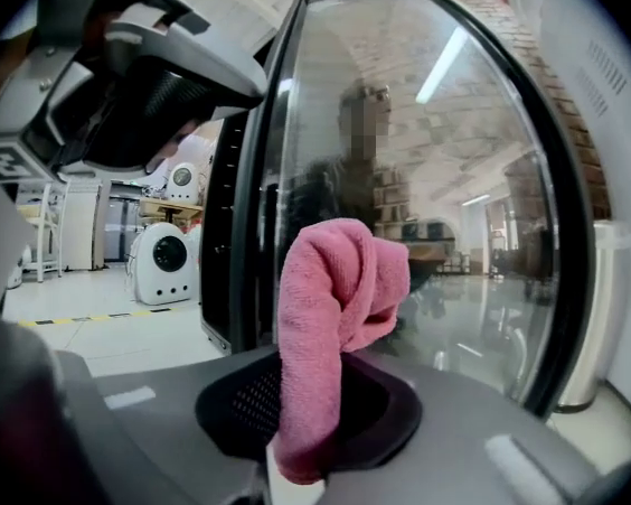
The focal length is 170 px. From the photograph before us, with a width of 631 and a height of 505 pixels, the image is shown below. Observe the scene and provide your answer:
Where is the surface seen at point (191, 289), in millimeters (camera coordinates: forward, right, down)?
(803, -685, 199)

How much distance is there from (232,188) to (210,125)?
2244mm

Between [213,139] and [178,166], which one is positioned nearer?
[178,166]

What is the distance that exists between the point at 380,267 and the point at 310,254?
43 mm

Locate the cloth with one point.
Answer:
(335,309)

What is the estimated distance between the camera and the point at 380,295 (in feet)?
0.314

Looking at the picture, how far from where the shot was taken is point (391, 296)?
96 millimetres

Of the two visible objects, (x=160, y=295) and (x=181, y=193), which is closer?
(x=160, y=295)

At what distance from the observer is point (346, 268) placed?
0.083m

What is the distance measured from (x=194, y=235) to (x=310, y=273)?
1201 mm

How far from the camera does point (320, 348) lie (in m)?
0.072

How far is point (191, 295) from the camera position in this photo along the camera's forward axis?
2.623 ft

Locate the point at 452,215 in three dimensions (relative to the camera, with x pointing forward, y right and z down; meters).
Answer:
(0.395, 0.382, -0.107)

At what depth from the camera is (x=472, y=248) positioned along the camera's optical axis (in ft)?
1.176

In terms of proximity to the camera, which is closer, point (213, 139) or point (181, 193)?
point (181, 193)

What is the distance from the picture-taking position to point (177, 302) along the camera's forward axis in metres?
0.732

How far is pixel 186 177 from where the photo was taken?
4.212 feet
